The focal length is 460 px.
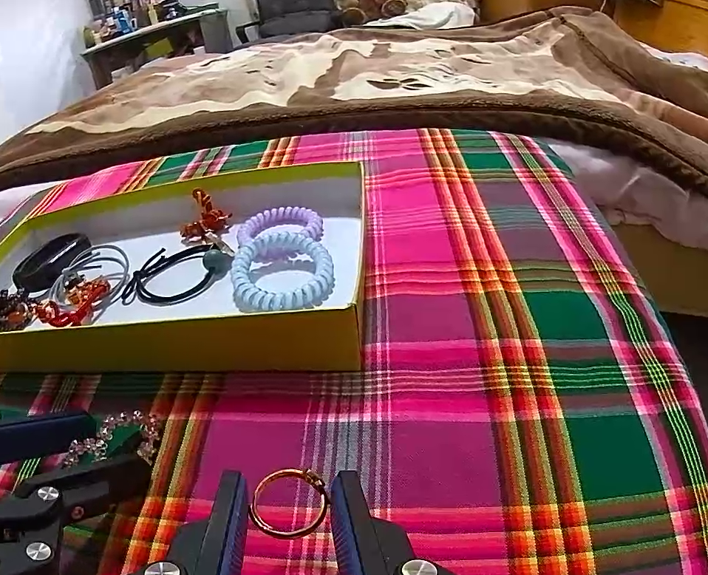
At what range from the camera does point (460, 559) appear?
0.122 m

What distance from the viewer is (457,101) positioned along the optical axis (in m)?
0.530

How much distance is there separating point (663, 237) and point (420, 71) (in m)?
0.680

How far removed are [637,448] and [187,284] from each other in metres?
0.239

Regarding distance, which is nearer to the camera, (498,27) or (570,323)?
(570,323)

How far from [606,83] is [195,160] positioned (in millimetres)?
1074

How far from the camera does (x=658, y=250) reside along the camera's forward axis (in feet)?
1.820

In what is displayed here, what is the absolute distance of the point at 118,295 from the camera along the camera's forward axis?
0.806 ft

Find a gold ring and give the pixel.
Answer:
(289, 505)

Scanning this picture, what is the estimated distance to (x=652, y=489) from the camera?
0.132 m

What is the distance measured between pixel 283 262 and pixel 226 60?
1.493 metres

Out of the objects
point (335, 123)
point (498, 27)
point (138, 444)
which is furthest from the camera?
point (498, 27)

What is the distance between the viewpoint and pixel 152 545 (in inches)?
5.03

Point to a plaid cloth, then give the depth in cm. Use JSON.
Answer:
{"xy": [511, 394], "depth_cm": 17.3}

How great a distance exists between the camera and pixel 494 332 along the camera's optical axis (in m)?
0.200

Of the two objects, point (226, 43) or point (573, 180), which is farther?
point (226, 43)

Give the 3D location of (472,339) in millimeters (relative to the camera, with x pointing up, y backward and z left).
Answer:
(-22, -198, -53)

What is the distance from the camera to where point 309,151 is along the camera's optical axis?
397 mm

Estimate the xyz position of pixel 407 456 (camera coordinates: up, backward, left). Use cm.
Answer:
(-5.9, -15.5, -2.0)
